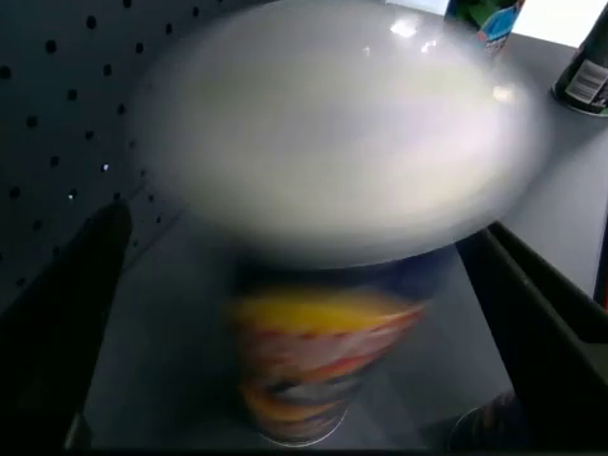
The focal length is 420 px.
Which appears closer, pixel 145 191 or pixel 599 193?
pixel 145 191

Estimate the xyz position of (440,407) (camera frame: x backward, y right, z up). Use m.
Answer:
(-0.244, 0.078, -0.103)

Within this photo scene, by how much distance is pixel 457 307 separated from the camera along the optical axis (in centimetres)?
28.8

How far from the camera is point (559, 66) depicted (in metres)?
0.49

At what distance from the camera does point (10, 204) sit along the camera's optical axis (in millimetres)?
206

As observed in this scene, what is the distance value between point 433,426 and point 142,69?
0.28 metres

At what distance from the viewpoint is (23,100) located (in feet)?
0.65

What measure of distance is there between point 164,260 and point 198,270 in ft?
0.09

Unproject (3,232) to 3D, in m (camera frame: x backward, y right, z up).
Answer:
(-0.207, -0.162, -0.002)

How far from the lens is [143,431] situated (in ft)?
0.75

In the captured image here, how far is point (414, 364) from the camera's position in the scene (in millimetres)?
260

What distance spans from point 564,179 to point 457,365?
213 mm

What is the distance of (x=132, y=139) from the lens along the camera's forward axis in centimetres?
26.8

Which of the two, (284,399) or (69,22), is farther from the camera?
(69,22)

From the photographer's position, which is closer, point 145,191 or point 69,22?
point 69,22

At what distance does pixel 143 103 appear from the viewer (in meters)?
0.27

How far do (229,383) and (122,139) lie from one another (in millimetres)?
170

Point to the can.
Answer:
(333, 215)
